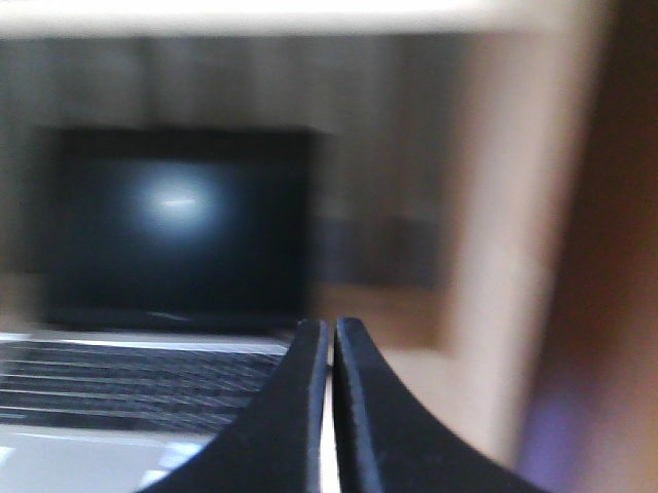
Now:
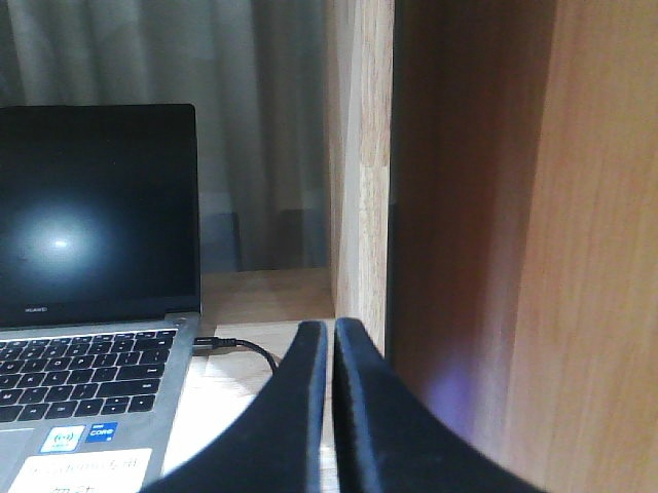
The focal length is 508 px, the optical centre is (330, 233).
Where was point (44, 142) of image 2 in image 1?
[166, 157]
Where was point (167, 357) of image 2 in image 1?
hidden
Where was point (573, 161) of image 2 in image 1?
out of view
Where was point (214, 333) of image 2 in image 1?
hidden
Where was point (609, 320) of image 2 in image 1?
out of view
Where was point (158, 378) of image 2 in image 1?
hidden
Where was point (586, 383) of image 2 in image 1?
out of view
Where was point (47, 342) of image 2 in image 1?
[164, 349]
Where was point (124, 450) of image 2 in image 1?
hidden
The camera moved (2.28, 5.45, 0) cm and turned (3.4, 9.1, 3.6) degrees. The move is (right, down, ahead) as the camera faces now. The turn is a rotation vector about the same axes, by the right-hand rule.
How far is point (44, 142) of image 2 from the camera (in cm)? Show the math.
In image 1: (166, 157)
Lens distortion: small
With the camera's turn undone = (166, 157) rotated by (-3.4, -9.1, -3.6) degrees = (69, 197)
Disparity in y = 197 - 142 = 55 px
Pixels from centre = 197 - 233 = -36 px
Depth = (focal length * move down - pixels from centre * move ahead) / disparity = (508 * 5.45 - (-36) * 0) / 55 = (2768.6 - 0) / 55 = 2768.6 / 55 = 50.3 cm
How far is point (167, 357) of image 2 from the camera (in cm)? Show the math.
In image 1: hidden, so can't triangulate
Depth by eye: about 41.7 cm
